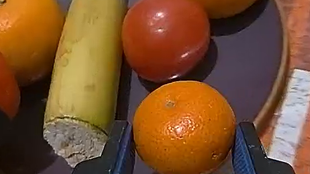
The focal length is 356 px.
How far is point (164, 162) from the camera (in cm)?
10.5
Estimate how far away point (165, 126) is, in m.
0.105
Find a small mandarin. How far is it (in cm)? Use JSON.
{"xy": [185, 129], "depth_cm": 10.4}
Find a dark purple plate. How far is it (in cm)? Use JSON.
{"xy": [248, 63], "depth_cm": 17.9}
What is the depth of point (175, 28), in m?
0.167
